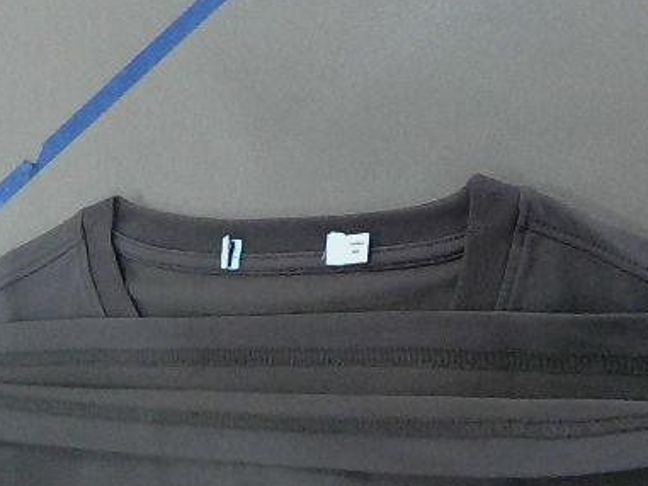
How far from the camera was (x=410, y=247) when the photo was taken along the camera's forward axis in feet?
0.983

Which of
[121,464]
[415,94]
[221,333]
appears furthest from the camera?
[121,464]

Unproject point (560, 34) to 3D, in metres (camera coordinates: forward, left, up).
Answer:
(0.283, -0.087, 0.077)

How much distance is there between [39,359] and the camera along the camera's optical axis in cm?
37.0

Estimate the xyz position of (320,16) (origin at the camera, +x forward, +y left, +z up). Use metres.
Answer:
(0.324, 0.001, 0.094)

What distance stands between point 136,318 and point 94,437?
0.187 feet

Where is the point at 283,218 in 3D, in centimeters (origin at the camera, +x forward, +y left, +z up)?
(32.6, 1.7, 1.0)

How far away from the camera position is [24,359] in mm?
374

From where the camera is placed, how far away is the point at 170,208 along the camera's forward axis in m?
0.352

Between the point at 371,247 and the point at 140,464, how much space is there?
14.2 centimetres

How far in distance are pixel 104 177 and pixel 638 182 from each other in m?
0.232

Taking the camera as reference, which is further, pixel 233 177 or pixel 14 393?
pixel 14 393

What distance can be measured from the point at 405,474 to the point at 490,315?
0.069 m

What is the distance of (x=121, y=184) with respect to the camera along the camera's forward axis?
363 mm

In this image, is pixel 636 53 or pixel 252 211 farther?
pixel 252 211

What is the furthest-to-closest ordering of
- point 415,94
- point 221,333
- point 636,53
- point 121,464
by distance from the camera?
point 121,464, point 221,333, point 415,94, point 636,53

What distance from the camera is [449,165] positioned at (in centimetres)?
29.9

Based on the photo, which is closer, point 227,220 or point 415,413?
point 415,413

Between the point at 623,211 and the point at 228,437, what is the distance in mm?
178

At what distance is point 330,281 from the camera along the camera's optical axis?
1.027 ft

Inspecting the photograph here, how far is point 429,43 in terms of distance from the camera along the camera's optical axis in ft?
0.998

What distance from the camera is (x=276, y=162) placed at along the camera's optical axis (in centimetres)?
33.1

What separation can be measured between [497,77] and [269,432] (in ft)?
0.541
